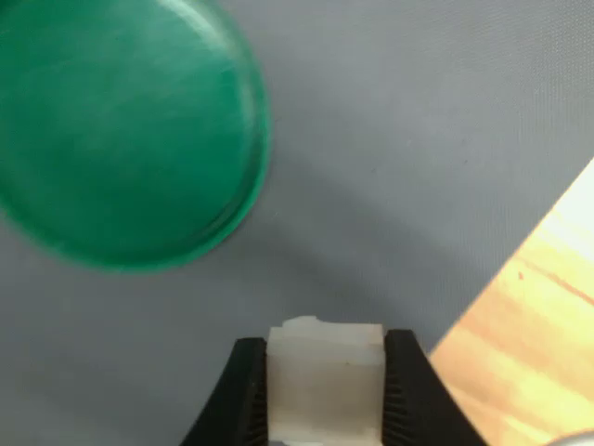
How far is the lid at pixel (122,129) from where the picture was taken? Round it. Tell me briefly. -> The depth is 16 centimetres.
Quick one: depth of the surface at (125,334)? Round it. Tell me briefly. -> That's 19 centimetres.
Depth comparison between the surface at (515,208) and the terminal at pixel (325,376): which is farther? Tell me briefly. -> That would be the surface at (515,208).
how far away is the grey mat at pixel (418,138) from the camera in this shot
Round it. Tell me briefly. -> Its depth is about 16 centimetres.
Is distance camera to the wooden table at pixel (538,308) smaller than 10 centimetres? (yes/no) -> no
